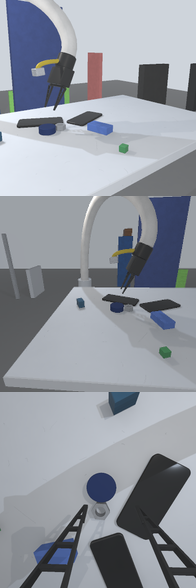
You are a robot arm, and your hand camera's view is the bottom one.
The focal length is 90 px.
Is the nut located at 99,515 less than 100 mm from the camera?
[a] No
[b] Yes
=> a
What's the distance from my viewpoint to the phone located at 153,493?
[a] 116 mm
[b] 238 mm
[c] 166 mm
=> c
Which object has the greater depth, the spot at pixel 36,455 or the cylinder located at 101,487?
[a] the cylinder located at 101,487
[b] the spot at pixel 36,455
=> b
